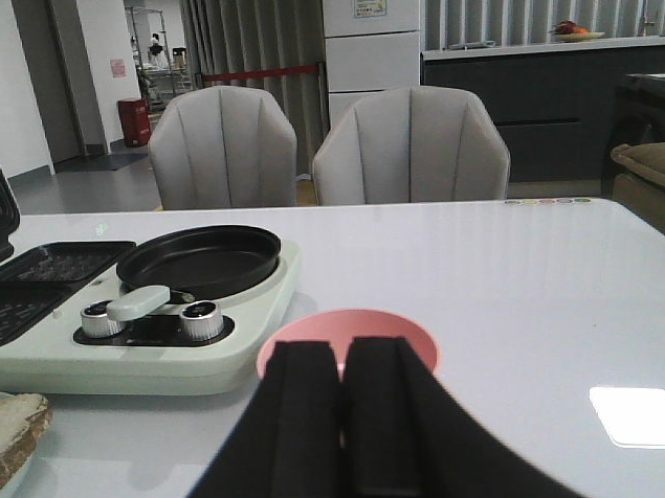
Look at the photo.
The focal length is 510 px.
Q1. i need the depth for the point at column 46, row 469
A) 807 millimetres
B) 371 millimetres
A1. B

Q2. Is the distance from the camera to the point at column 286, row 209 greater than the distance to the point at column 478, row 383?
A) No
B) Yes
A2. B

Q3. What is the depth value of the point at column 555, row 254?
A) 311 millimetres
B) 1419 millimetres
C) 664 millimetres
A3. C

Q4. does the point at column 181, row 340 exceed 700 millimetres in distance from the camera
A) No
B) Yes
A4. A

Q5. Range to the point at column 592, row 384?
A) 776 millimetres
B) 1433 millimetres
C) 420 millimetres
A5. C

Q6. I'd like the distance from the camera to the point at column 24, row 326.
A) 226 millimetres
B) 446 millimetres
C) 878 millimetres
A6. B

